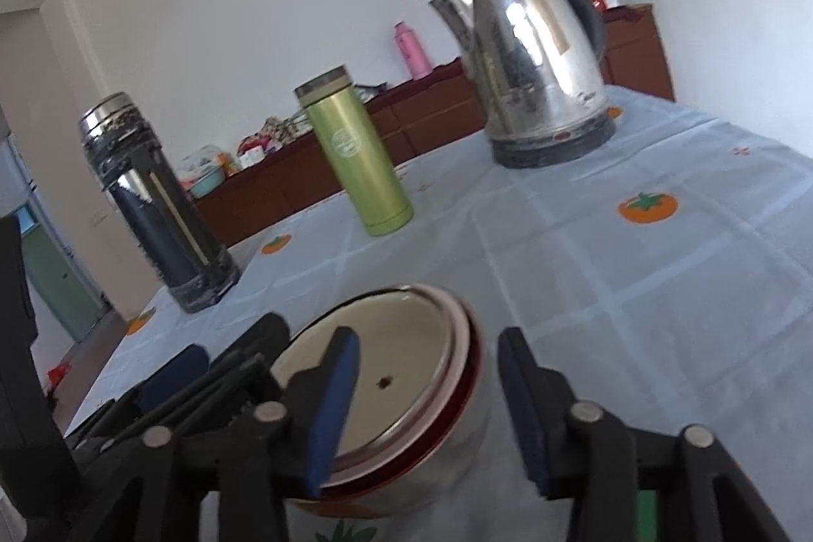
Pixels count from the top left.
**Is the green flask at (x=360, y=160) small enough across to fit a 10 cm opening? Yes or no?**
Yes

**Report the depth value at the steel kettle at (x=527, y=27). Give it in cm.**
35.5

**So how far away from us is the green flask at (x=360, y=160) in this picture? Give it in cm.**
39.4

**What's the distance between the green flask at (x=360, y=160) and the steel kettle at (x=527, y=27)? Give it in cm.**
22.4

